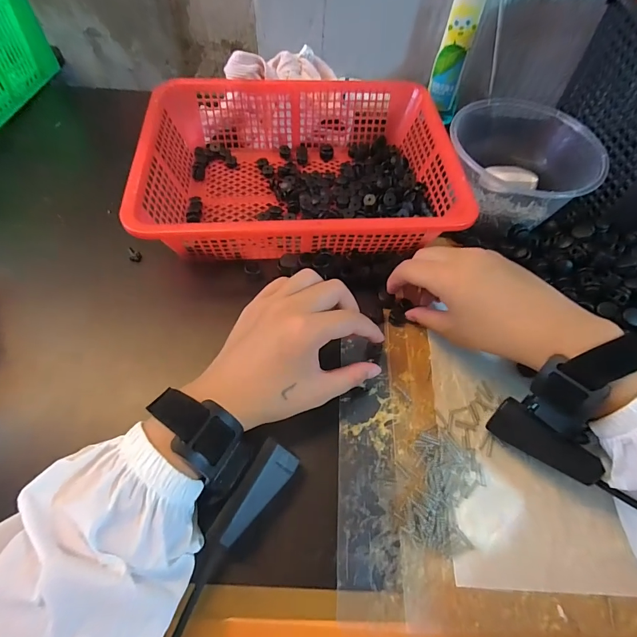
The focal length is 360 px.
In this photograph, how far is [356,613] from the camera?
22.8 cm

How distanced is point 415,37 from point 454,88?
7.6cm

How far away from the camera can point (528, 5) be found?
16.14 inches

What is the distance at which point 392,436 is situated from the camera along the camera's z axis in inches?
11.13

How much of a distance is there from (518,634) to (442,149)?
38.7cm

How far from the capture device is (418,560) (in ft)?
0.796

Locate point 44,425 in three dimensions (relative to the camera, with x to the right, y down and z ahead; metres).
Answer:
(-0.211, 0.083, 0.278)

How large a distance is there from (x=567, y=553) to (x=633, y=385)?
5.00 inches

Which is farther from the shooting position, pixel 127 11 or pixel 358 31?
pixel 127 11

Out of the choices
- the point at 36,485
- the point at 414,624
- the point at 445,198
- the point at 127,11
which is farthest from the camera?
the point at 127,11

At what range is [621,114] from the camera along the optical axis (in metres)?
0.325

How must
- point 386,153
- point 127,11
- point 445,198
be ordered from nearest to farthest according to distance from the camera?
1. point 445,198
2. point 386,153
3. point 127,11

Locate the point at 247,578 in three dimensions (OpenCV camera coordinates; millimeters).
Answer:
(-46, 168, 232)

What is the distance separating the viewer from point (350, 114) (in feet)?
1.410

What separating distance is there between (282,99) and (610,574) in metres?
0.508

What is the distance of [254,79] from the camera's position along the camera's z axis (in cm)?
40.0

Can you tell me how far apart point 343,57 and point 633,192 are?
1.200 feet

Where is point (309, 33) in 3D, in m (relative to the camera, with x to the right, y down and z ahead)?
(-0.012, -0.349, 0.443)

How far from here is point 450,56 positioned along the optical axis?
43.1 cm

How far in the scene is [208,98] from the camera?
15.89 inches

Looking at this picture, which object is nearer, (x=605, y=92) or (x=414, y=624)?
(x=414, y=624)

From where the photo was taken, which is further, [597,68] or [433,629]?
[597,68]

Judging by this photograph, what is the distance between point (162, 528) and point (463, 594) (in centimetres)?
19.4
